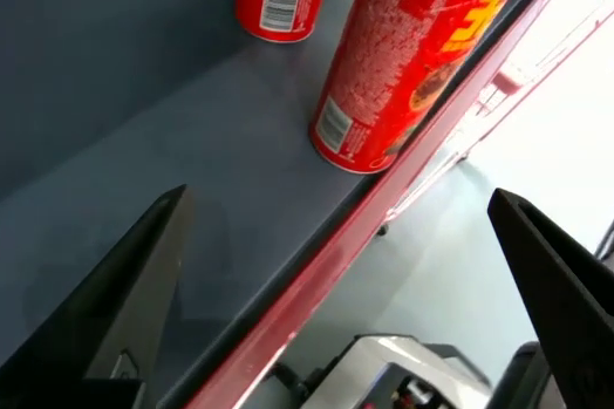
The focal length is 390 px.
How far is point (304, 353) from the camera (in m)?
1.10
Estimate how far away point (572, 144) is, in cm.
177.9
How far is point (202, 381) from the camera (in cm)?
19.0
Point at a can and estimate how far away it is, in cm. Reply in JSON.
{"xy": [410, 39], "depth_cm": 18.2}
